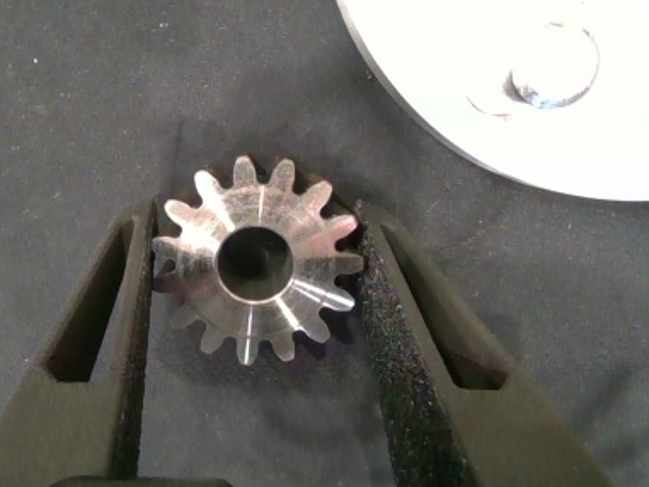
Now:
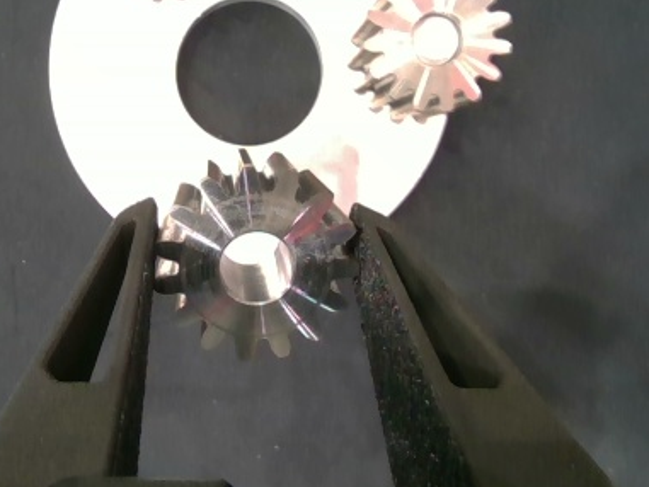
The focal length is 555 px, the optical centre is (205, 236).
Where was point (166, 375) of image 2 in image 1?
hidden
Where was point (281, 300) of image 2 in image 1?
moved
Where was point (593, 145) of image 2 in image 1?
out of view
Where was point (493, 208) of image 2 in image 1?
out of view
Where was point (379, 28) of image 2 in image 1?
out of view
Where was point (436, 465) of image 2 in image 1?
on the gripper
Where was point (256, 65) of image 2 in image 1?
out of view
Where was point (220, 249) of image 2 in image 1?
moved
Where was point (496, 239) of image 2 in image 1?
out of view
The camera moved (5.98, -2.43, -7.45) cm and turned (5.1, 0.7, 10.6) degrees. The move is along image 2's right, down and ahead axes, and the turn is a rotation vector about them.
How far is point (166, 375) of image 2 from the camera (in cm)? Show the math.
Same point in image 1: hidden, so can't triangulate
Estimated depth ≈ 20.9 cm
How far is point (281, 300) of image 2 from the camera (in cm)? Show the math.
Same point in image 1: it moved, so can't triangulate
Estimated depth ≈ 10.9 cm
